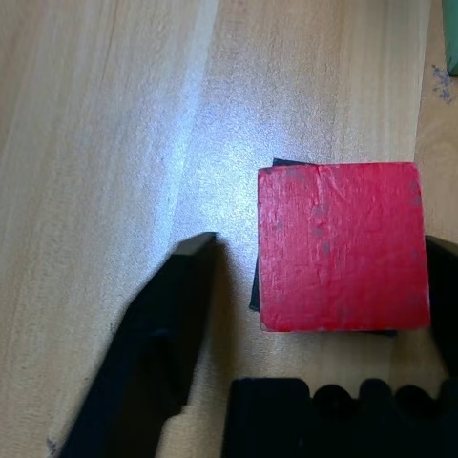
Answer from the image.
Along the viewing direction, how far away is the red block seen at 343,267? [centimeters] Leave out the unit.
8.5

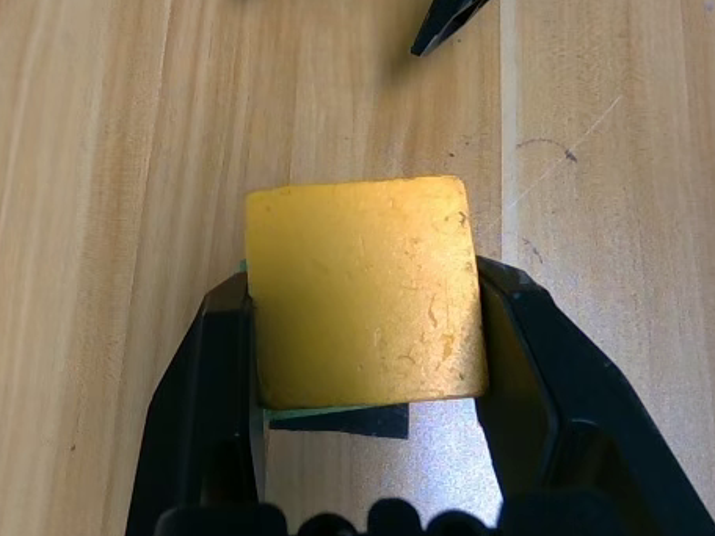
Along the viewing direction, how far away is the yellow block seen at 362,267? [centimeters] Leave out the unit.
11.1

